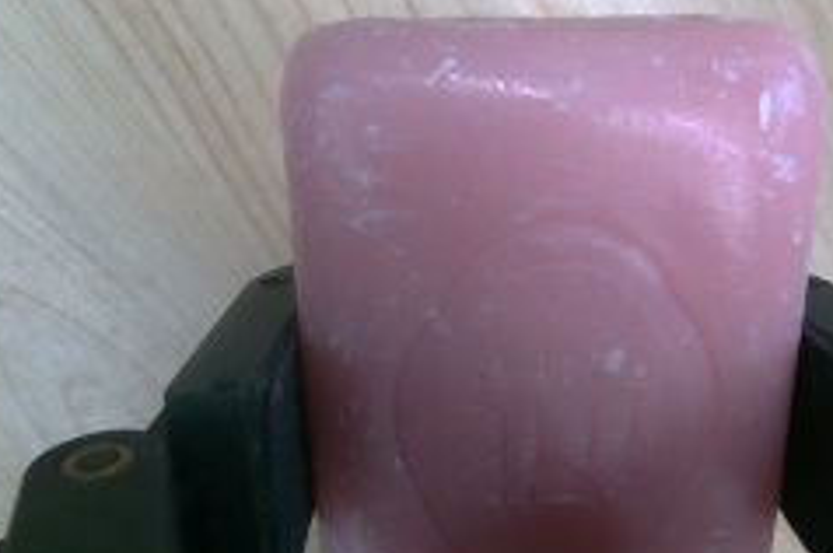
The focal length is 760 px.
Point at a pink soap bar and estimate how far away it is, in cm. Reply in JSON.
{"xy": [551, 169], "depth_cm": 6.5}
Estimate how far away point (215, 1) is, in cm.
12.8
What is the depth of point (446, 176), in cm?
6.6
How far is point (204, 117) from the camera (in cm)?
13.3
